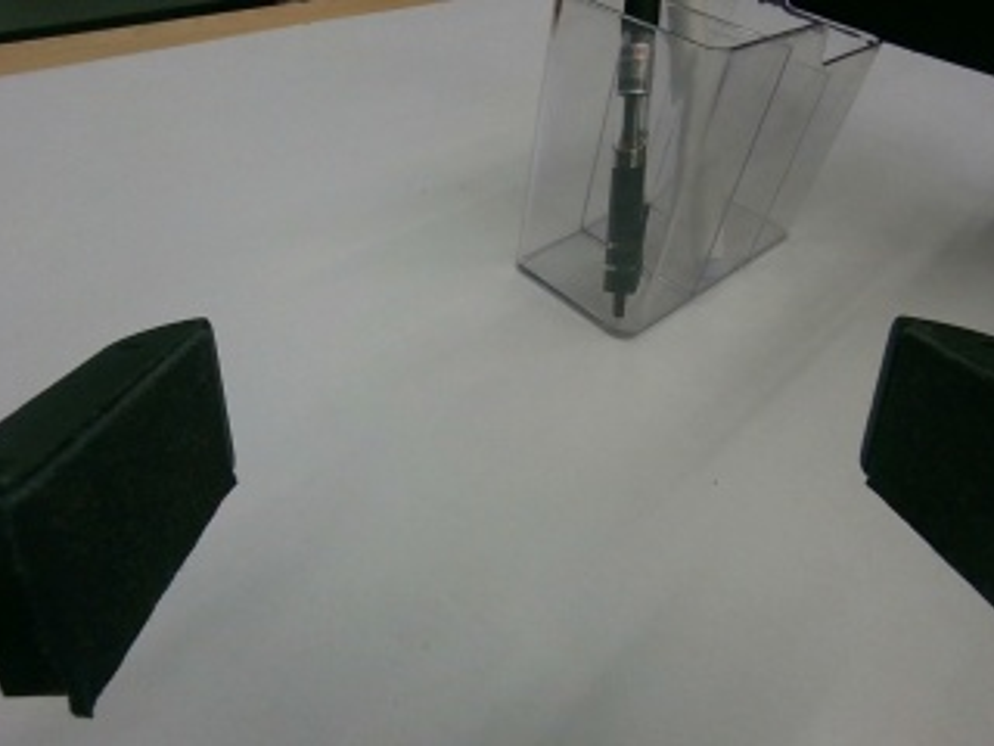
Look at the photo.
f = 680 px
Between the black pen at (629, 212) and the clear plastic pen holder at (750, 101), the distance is 1.9 inches.
